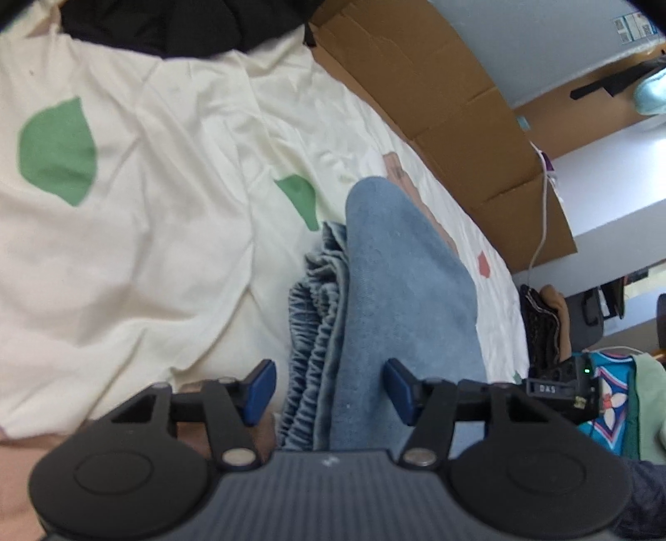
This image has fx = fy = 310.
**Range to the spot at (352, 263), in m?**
0.164

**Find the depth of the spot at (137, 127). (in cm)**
13.7

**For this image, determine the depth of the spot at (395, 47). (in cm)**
42.5

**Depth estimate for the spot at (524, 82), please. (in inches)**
16.5

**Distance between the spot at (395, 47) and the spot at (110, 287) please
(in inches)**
22.9

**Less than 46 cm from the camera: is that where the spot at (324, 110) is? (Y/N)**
Y

